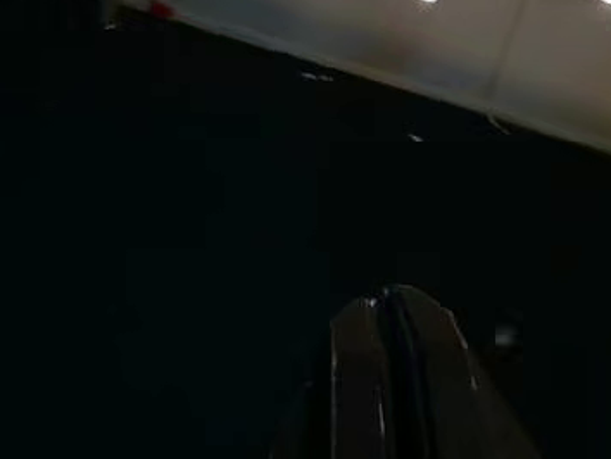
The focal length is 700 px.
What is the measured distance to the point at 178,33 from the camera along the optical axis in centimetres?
108.3

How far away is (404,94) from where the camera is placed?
1027 millimetres

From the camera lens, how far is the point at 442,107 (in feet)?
3.33

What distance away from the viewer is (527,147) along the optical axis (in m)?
0.98
